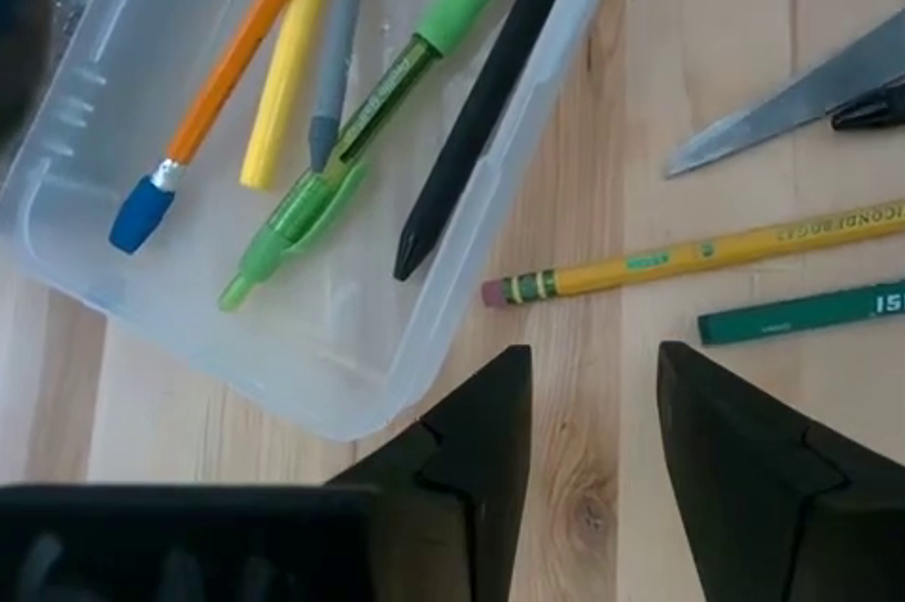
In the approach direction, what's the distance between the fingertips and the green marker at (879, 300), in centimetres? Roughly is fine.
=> 3 cm
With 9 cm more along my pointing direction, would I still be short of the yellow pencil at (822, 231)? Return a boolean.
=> false
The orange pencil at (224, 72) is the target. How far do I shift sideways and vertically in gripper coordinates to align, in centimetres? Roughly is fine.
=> left 11 cm, up 5 cm
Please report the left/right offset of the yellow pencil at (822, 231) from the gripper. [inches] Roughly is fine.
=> right 2 in
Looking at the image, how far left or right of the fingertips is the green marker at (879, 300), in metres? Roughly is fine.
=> right 0.07 m
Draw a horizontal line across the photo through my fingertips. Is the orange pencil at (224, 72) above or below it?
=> above
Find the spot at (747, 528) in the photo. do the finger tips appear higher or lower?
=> higher
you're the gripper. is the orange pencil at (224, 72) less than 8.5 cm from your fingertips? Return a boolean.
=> false
